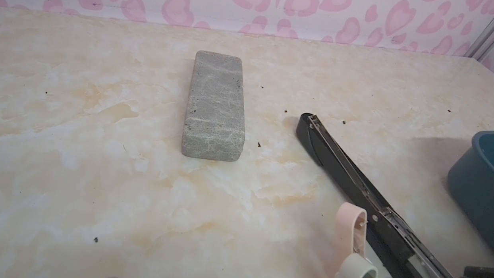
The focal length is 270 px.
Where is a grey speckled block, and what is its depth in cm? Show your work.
Pixel: (214, 123)
Opposite edges: (187, 102), (243, 110)
Size in the image = √((243 - 187)² + (110 - 102)²) = 57 px
Physical size ≈ 6.4 cm
Depth = focal length × physical size / size in the image = 270 × 6.4 / 57 = 30.3 cm
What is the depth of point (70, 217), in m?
0.226
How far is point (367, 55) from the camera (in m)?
0.576
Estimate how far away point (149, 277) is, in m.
0.210
